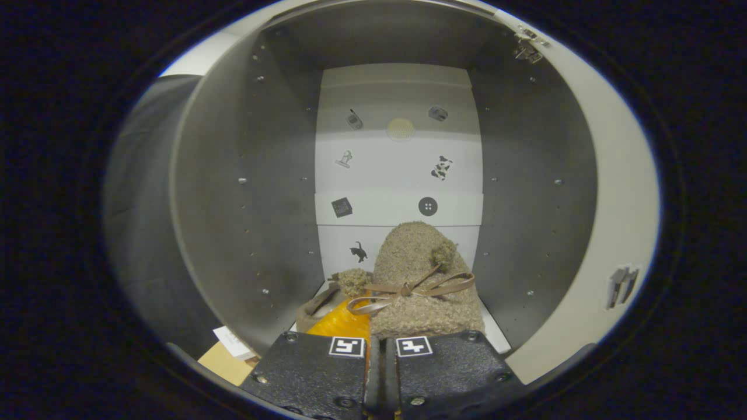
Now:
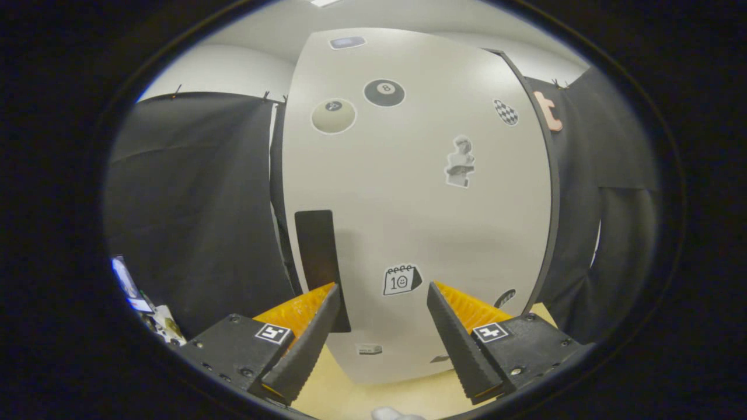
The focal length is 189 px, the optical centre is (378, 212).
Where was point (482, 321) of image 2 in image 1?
moved
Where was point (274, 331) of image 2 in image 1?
on the gripper
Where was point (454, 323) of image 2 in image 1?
on the gripper
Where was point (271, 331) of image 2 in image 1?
on the gripper
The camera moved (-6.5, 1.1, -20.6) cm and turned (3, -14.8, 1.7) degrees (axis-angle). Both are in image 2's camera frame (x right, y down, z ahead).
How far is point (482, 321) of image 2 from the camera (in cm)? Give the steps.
Match in image 1: it moved, so can't triangulate
Estimated depth ≈ 8.0 cm
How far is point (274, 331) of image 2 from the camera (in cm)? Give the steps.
Match in image 1: it moves with the camera, so can't triangulate
Estimated depth ≈ 6.4 cm
